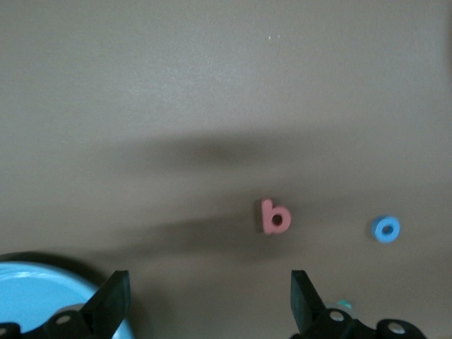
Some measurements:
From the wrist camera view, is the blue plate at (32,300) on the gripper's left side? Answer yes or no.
yes

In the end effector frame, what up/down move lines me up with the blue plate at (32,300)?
0.060 meters down

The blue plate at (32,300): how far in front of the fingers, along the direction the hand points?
0.075 meters

